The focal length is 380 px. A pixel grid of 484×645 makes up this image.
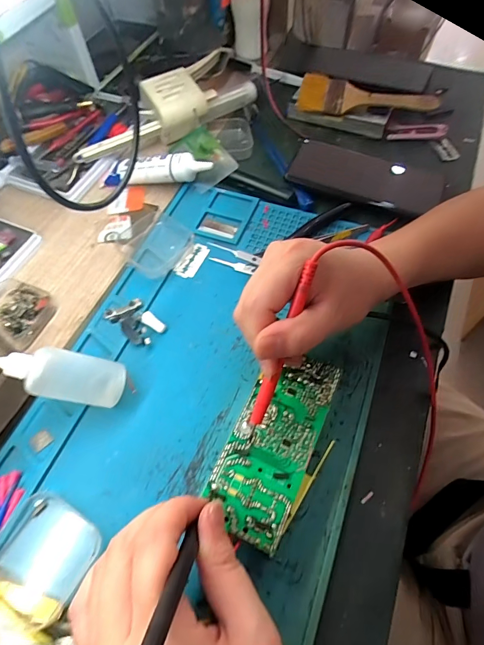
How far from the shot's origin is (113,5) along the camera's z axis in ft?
2.144

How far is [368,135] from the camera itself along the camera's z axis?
0.463 meters

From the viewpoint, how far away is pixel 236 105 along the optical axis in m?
0.485

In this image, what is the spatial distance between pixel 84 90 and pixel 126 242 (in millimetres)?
261

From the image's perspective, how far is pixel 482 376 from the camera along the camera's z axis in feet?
3.800

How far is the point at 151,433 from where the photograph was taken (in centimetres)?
29.7

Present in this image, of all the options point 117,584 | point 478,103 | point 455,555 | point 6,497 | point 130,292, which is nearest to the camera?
point 117,584

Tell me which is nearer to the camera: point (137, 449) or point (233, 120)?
point (137, 449)

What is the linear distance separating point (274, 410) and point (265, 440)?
0.89 inches

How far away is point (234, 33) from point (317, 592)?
0.740 m

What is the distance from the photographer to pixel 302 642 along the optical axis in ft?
0.755

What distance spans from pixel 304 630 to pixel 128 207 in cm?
40.6

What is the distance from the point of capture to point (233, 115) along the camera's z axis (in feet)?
1.566

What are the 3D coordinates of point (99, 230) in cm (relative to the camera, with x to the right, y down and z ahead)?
(-15.3, -10.0, 41.3)

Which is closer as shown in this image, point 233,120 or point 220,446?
point 220,446

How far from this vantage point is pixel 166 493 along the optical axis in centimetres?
27.5

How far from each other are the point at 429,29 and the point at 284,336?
173.2cm

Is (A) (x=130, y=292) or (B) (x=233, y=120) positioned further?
(B) (x=233, y=120)

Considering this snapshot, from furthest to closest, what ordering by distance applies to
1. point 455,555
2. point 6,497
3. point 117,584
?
point 455,555 → point 6,497 → point 117,584

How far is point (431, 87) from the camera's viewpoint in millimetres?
482

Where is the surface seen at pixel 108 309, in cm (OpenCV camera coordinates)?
(-12.2, -1.2, 35.0)

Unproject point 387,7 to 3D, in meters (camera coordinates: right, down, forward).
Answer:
(0.539, -1.169, 1.406)

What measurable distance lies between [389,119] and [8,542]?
0.537 metres
